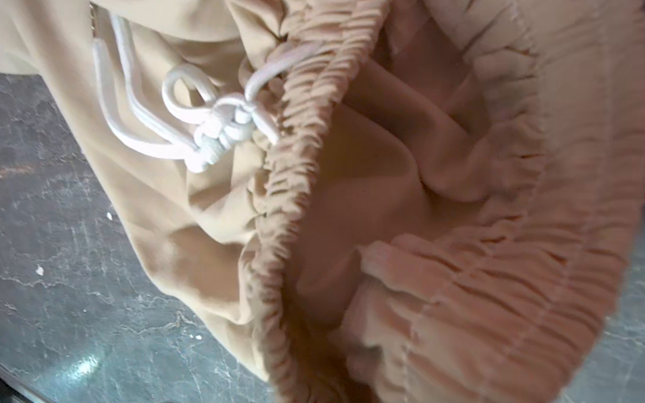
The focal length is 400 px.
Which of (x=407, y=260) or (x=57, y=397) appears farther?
(x=57, y=397)

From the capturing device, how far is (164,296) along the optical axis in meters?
0.262

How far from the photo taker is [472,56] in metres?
0.130

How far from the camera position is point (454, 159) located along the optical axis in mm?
137

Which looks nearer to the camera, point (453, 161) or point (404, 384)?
point (404, 384)

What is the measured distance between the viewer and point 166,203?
17.0 centimetres

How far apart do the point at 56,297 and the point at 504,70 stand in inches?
13.55

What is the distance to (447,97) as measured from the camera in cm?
13.9

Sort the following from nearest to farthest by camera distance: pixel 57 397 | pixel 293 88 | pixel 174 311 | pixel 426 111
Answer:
pixel 293 88
pixel 426 111
pixel 174 311
pixel 57 397

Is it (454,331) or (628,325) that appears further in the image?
(628,325)

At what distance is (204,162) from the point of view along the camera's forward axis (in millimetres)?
131

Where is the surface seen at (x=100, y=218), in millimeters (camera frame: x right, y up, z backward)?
(-148, -10, -276)

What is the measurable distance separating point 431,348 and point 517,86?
8.2cm

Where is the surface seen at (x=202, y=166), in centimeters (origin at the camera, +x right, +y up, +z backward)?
(-3.9, 1.0, -13.2)

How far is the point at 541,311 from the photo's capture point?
0.252ft

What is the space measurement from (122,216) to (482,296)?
6.13 inches

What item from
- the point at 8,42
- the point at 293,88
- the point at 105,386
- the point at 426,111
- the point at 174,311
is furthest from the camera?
the point at 105,386

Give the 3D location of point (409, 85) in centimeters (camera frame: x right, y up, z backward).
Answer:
(3.1, 3.9, -14.1)

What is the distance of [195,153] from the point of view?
0.430 ft

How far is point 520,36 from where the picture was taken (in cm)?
11.7

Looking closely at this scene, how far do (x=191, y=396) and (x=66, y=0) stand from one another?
222mm

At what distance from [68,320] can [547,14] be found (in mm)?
357

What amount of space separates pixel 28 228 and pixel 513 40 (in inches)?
13.84
